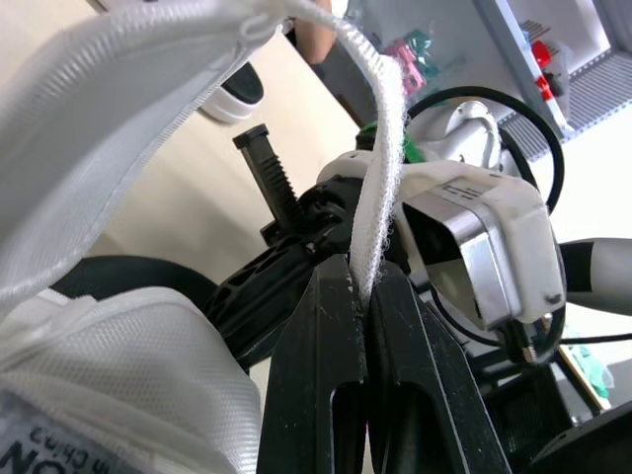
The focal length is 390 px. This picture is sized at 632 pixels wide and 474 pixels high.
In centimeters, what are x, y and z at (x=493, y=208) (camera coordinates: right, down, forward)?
(4.8, -0.8, 10.4)

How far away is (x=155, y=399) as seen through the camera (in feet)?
0.345

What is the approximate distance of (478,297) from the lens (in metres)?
0.108

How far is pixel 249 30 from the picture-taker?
0.081 m

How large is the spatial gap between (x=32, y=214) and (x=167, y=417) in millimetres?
62

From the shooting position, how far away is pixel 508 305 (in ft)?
0.361

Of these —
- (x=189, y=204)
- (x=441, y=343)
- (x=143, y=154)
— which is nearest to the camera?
(x=441, y=343)

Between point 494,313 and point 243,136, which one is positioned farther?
point 243,136

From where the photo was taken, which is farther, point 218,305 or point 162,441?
point 218,305

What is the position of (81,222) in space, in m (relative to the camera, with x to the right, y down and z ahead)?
(-0.056, -0.004, 0.092)

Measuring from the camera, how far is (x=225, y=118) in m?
0.305

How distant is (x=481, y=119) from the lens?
0.628 ft

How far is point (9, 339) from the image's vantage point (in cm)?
9.1

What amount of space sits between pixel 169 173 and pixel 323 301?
0.188m

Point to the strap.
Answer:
(382,148)

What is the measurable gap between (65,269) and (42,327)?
15mm

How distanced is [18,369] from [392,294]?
90 mm

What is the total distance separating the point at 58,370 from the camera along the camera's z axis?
3.76 inches
